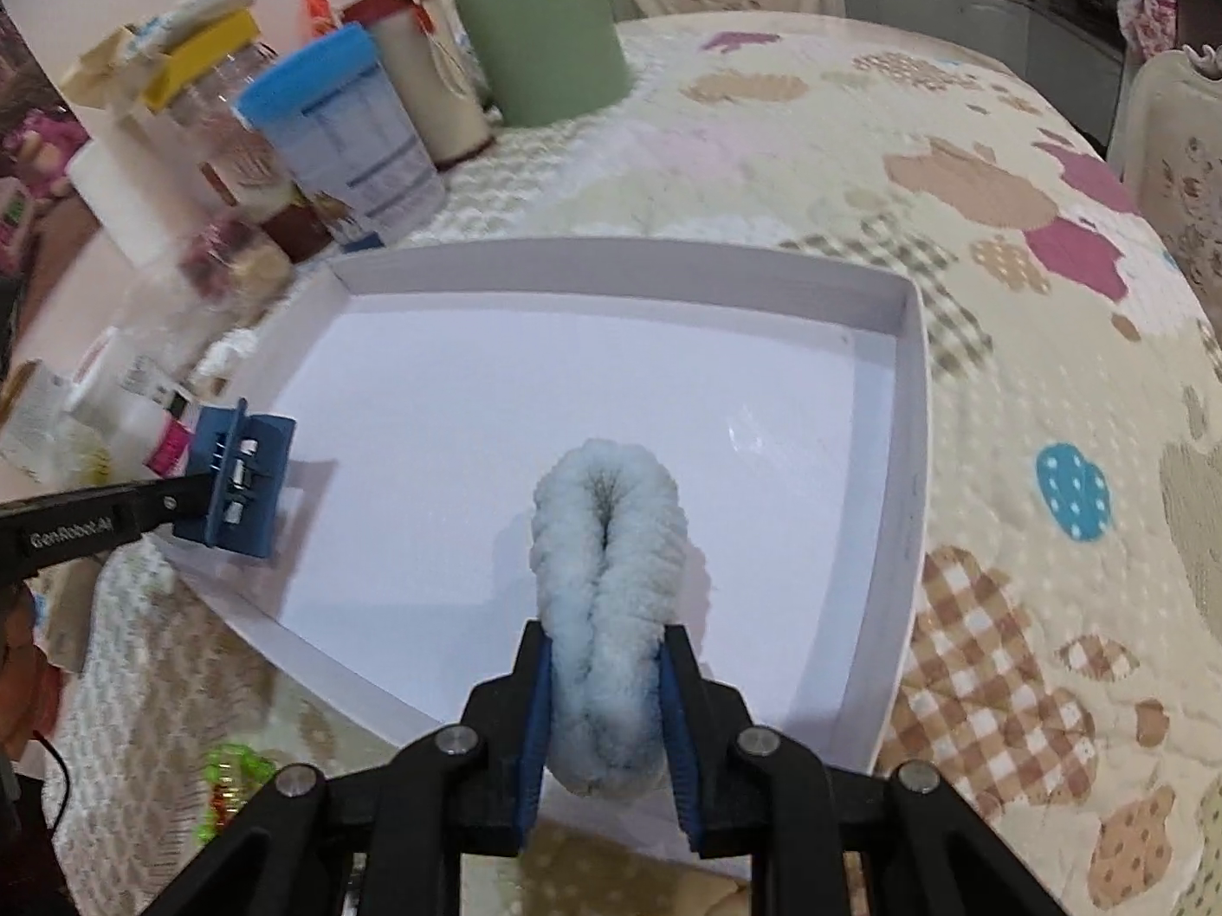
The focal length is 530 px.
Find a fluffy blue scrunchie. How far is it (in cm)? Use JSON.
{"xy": [610, 530], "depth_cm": 11.7}
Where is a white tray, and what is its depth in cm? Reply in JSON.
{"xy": [436, 377], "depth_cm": 24.5}
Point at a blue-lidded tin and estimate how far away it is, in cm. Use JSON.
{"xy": [330, 112], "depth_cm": 24.1}
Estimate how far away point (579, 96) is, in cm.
36.4
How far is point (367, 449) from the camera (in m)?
0.235
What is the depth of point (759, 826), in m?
0.060
